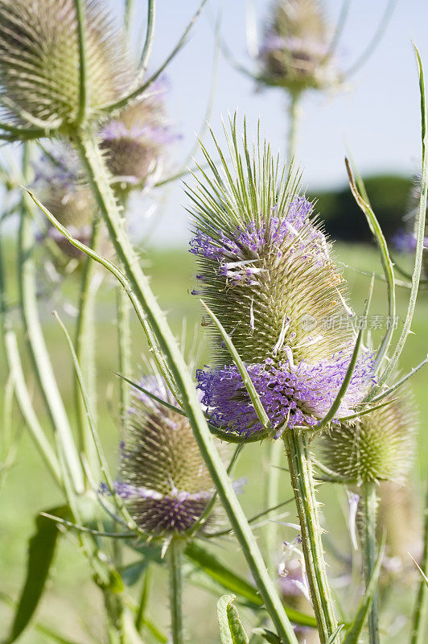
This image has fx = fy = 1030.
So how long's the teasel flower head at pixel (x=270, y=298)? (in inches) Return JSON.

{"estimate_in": 2.9}

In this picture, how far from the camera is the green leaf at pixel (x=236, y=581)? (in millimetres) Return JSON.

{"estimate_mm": 320}

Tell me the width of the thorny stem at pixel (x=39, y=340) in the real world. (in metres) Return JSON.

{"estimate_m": 0.006}

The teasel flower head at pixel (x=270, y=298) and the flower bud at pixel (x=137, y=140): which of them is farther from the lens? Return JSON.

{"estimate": "flower bud"}

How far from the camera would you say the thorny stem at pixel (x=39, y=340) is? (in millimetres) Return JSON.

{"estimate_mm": 394}

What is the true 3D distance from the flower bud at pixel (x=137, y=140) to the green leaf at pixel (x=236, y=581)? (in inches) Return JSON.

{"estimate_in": 6.7}

